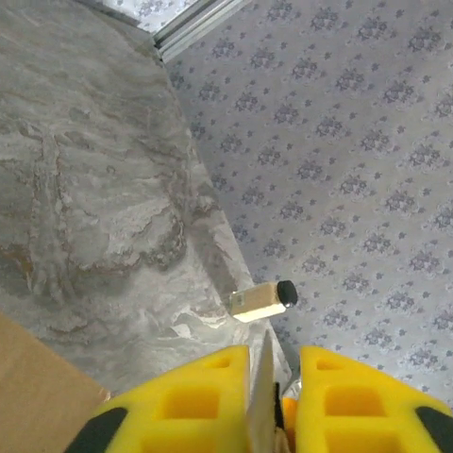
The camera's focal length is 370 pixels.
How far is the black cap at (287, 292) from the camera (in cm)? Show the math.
Physical size ~ 4.1 cm
Endpoints: (287, 280), (287, 307)
Size in the image = 307 - 280 = 27 px
Distance = focal length * physical size / size in the image = 370 * 4.1 / 27 = 56.2 cm
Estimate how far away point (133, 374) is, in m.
0.409
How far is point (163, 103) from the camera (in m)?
0.652
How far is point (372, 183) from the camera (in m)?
0.663
